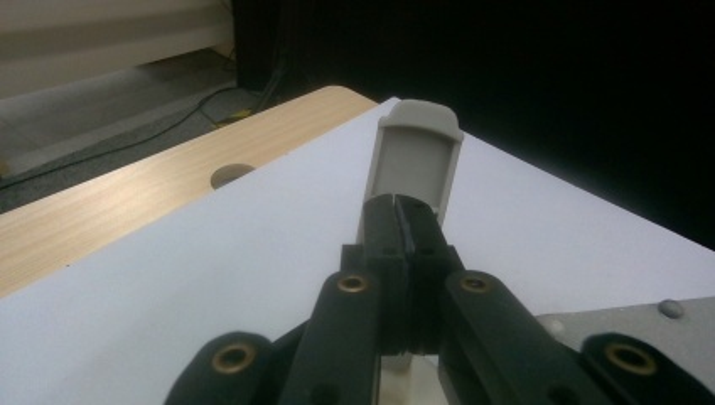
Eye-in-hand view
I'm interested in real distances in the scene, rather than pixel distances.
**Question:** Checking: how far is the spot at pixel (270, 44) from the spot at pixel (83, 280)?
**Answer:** 50.5 in

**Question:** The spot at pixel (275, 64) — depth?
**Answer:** 54.4 in

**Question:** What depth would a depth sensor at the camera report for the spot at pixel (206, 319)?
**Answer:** 9.4 in

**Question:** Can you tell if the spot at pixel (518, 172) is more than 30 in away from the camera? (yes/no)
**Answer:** no

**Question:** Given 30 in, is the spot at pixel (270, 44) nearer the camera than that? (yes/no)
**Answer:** no

